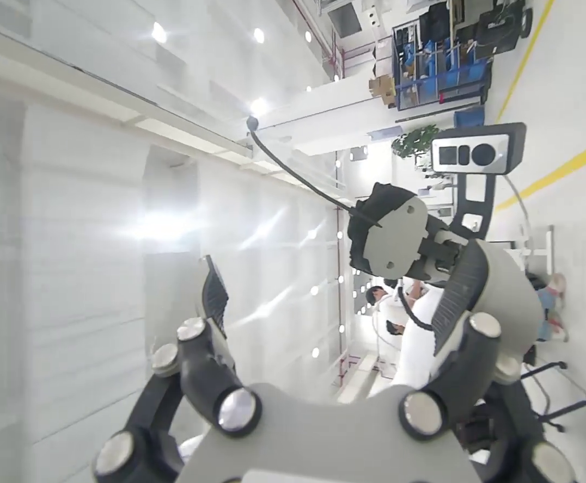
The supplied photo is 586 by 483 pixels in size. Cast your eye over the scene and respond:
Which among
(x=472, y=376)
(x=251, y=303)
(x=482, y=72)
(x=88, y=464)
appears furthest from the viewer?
(x=251, y=303)

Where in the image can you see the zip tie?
(290, 169)

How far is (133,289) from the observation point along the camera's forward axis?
14.341 ft

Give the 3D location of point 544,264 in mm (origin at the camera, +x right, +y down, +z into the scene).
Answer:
(2319, 216, 1883)

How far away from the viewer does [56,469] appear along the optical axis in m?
3.42

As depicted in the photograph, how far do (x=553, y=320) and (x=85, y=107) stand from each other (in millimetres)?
5991

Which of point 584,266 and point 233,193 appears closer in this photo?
point 584,266

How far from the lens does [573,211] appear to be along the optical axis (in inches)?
58.19

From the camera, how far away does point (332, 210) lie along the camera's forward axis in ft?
25.45

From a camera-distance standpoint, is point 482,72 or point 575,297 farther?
point 482,72

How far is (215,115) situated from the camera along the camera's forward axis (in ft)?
16.33

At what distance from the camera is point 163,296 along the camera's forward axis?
14.785ft

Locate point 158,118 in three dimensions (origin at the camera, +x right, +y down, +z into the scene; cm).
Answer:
(-195.7, -184.5, 402.0)

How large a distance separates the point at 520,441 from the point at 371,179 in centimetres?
762.2

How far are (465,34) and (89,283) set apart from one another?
598.8cm

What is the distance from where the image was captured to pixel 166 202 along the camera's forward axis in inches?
191.64

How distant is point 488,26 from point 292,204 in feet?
15.90

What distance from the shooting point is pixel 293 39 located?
242.52 inches
